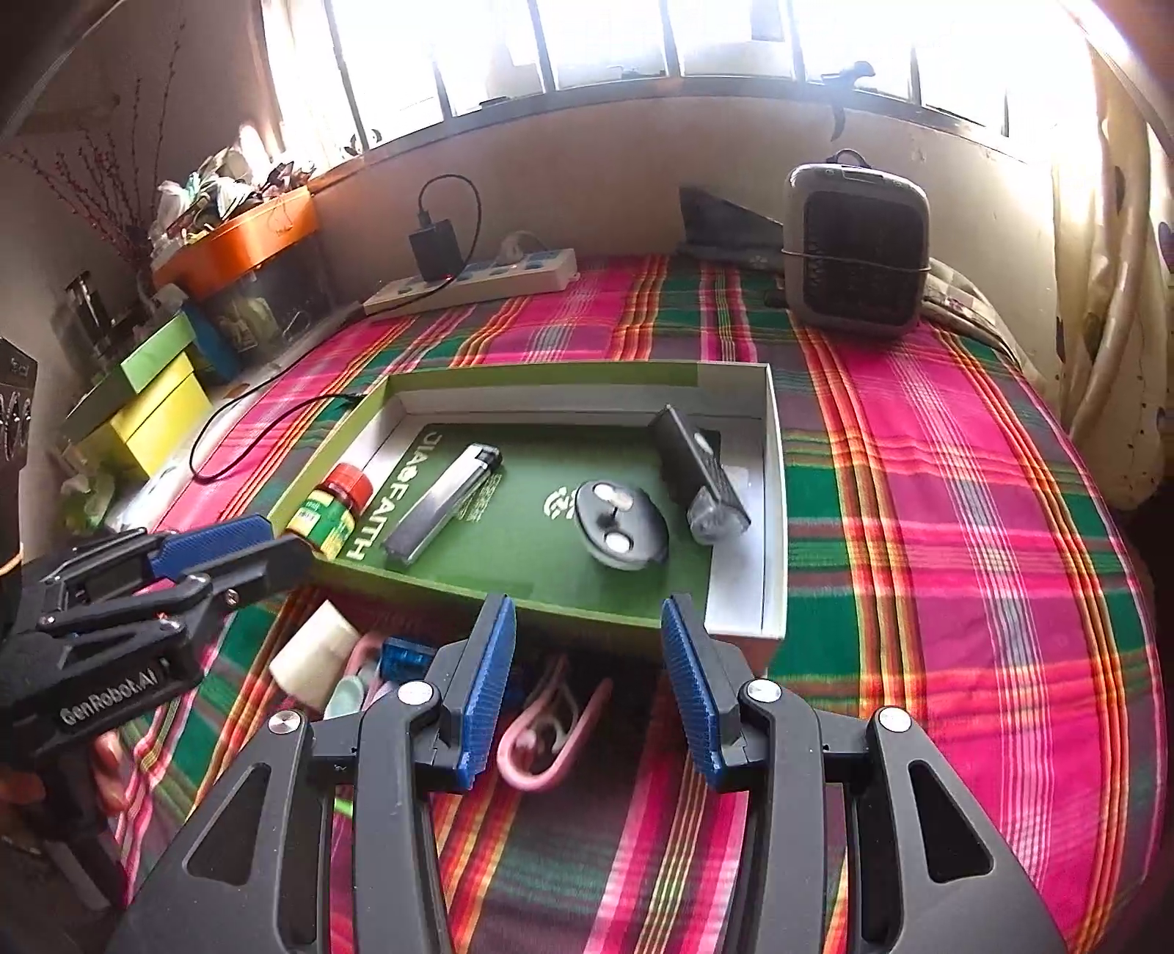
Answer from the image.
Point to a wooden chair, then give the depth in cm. Not visible.
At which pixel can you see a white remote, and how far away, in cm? Not found.
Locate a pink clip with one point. (551, 740)
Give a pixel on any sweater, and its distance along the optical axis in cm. Not in this picture.
